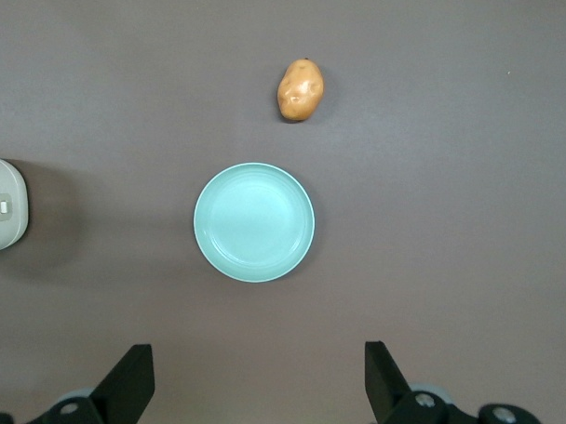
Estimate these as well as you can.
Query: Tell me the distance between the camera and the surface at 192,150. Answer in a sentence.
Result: Its depth is about 59.8 cm.
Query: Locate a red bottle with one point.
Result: I don't see the red bottle anywhere in the frame.
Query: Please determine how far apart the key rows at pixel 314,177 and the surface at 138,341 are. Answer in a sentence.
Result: No key rows in view, so I can't say.
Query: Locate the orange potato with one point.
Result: 300,89
